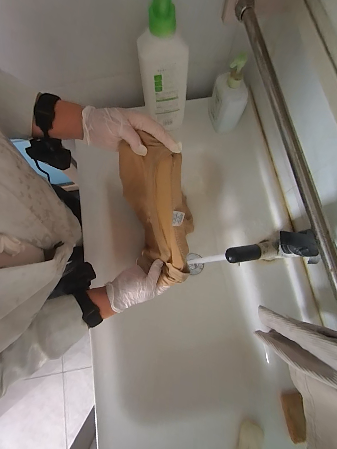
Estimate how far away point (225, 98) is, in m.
0.452
